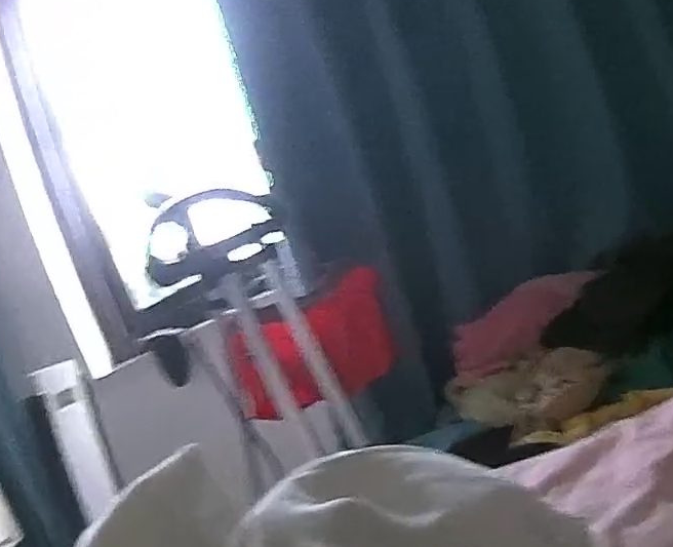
Out of the spot at pixel 316,430 and the spot at pixel 117,407, the one further from the camera is the spot at pixel 117,407.
Out of the spot at pixel 311,511 and the spot at pixel 48,152, the one further from the camera is the spot at pixel 48,152.
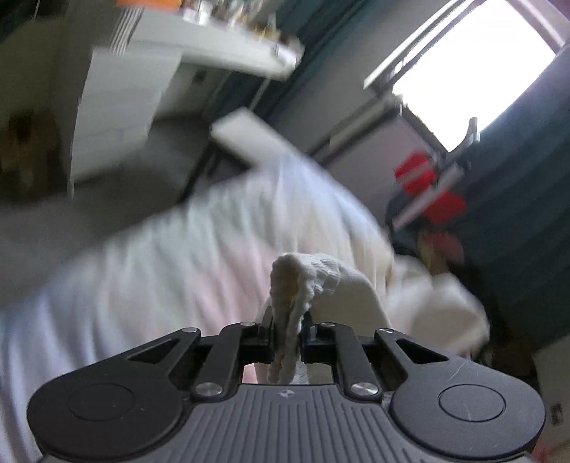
Out of the spot at pixel 186,341 and the spot at pixel 112,171, the one further from the camera is the spot at pixel 112,171.
Out of the spot at pixel 130,124 and the spot at pixel 321,144, the one further from the camera is the spot at pixel 321,144.
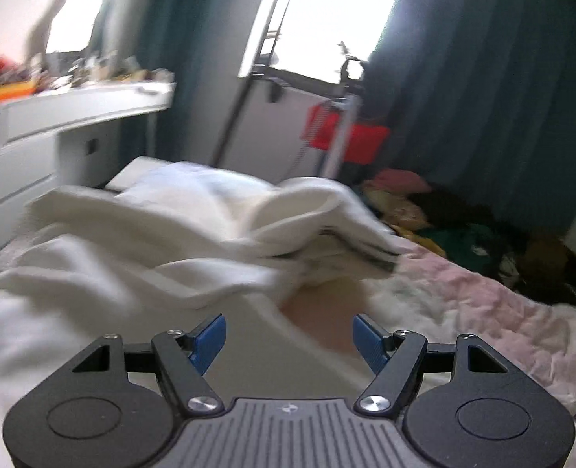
Out of the spot at pixel 61,251 and the spot at pixel 401,163, the one further from the camera is the spot at pixel 401,163.
Out of the spot at pixel 273,271 and the spot at pixel 125,181, the one further from the camera is the spot at pixel 125,181.
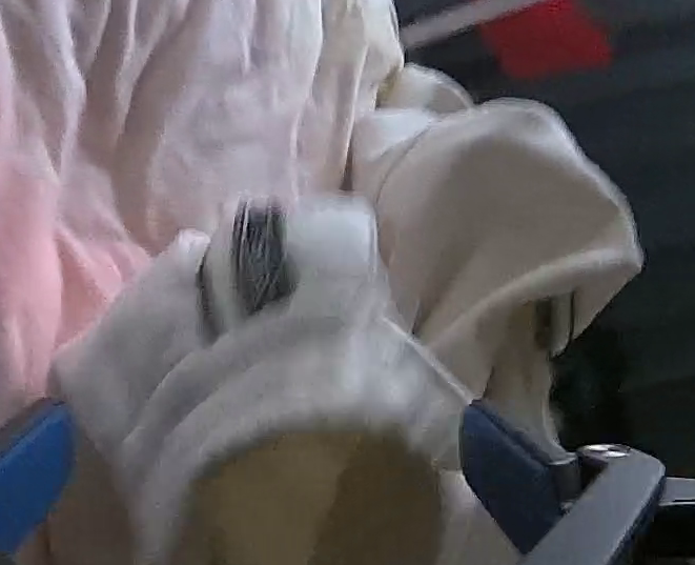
Out of the spot at pixel 213,44 and the spot at pixel 668,77, the one further from the camera is the spot at pixel 668,77.
Out of the spot at pixel 511,73 and the spot at pixel 626,100, the one further from the camera is the spot at pixel 626,100.
